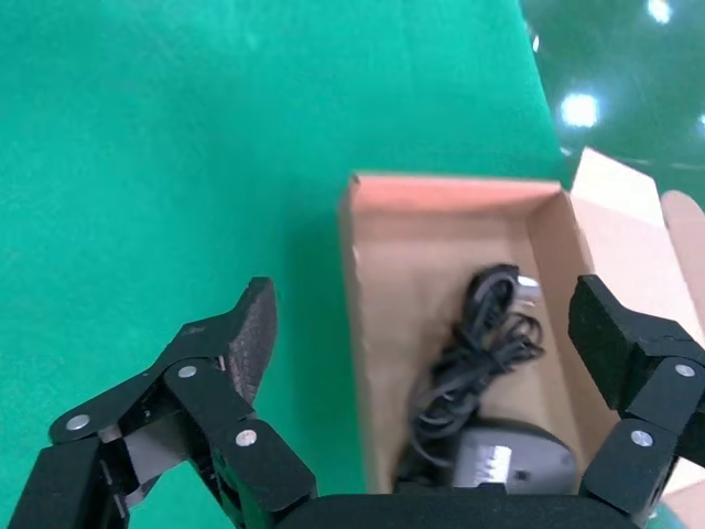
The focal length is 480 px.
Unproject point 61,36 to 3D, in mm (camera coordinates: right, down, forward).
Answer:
(-207, -163, 363)

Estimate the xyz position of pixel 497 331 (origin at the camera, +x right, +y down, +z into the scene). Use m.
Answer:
(0.105, 0.048, 0.339)

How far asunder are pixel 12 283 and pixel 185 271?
0.092m

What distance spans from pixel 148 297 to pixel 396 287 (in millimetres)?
162

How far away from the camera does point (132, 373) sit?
0.287 m

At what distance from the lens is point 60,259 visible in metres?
0.303

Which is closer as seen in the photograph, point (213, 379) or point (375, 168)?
point (213, 379)

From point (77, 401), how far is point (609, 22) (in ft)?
2.141

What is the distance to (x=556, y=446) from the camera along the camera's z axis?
309 mm

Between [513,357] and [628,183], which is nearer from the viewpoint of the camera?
[513,357]

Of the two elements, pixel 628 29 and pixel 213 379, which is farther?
pixel 628 29

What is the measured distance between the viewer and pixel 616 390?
4.45 inches

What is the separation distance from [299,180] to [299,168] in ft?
0.035

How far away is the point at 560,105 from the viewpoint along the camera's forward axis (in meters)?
0.473

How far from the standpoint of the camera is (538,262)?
0.386 meters

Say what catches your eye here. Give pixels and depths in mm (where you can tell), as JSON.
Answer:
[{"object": "mouse", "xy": [509, 456], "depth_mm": 299}, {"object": "cord", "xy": [477, 343]}]

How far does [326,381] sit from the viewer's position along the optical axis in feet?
1.022

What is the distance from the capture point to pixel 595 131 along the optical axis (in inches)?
18.55
